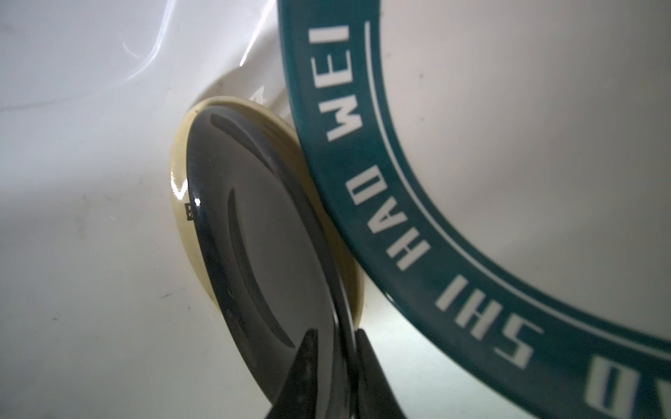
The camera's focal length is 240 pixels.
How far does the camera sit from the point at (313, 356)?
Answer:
7.8 centimetres
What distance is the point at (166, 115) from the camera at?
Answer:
13.5 centimetres
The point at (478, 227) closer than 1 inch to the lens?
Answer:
No
